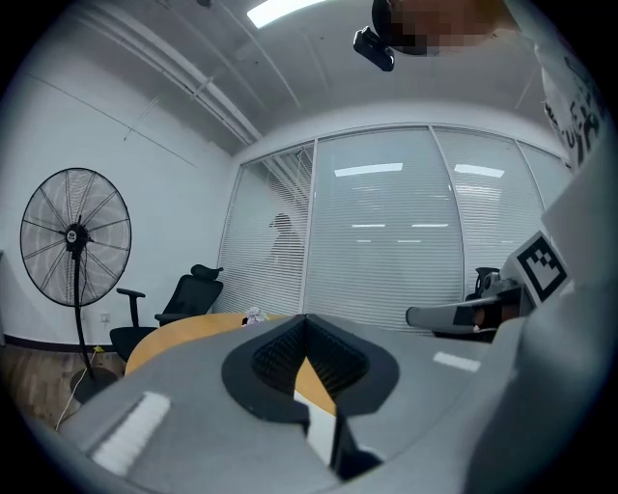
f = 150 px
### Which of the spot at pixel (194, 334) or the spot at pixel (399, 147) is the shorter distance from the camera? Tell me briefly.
The spot at pixel (194, 334) is closer.

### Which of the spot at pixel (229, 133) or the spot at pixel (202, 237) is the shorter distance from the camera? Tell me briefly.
The spot at pixel (202, 237) is closer.

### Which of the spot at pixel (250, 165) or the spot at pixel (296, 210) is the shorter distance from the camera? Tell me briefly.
The spot at pixel (296, 210) is closer.

